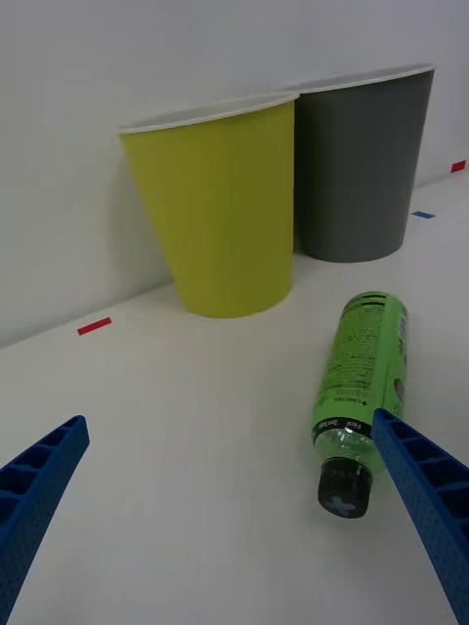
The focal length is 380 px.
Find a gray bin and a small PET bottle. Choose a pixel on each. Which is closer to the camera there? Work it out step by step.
Gray bin: pixel (361, 163), depth ~ 46.8 cm
Small PET bottle: pixel (362, 386), depth ~ 26.6 cm
Depths: 26.6 < 46.8
Closer to the camera: small PET bottle
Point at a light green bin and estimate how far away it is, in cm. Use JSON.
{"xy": [223, 207], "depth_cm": 39.4}
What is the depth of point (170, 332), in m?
0.48
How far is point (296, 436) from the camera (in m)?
0.31
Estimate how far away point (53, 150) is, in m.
0.46
